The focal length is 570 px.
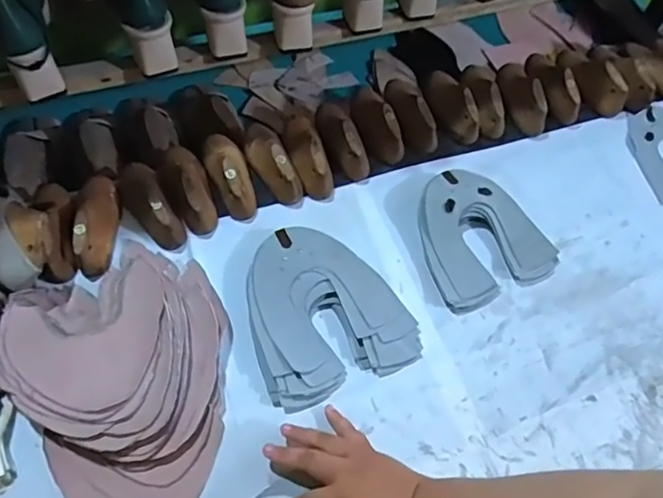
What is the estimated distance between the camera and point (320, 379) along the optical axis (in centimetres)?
62.1

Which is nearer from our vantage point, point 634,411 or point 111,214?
point 634,411

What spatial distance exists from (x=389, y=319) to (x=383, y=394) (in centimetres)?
8.7

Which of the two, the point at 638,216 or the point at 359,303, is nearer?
the point at 359,303

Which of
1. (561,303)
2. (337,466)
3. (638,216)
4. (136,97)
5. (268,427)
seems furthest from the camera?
(136,97)

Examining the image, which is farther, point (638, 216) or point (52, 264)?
point (638, 216)

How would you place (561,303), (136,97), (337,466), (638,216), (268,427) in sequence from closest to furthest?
(337,466) < (268,427) < (561,303) < (638,216) < (136,97)

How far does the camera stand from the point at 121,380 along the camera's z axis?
22.61 inches

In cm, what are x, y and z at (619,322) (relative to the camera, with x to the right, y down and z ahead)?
(35.2, 8.9, 68.9)

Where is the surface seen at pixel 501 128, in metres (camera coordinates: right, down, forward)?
(0.245, -0.173, 0.816)

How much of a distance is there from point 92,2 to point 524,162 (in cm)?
72.6

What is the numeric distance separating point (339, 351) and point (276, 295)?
0.318ft

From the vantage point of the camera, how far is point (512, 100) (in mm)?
823

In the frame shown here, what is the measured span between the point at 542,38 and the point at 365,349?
84.6cm

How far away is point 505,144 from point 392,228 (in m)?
0.230

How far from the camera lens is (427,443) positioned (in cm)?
60.9

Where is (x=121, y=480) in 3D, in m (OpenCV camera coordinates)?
(-0.208, 0.230, 0.572)

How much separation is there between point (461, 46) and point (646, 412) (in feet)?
2.447

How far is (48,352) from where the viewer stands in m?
0.597

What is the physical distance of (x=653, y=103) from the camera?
0.869 m

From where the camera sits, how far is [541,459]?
1.982ft

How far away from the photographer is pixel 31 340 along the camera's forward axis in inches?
23.93

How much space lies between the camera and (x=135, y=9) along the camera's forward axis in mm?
649
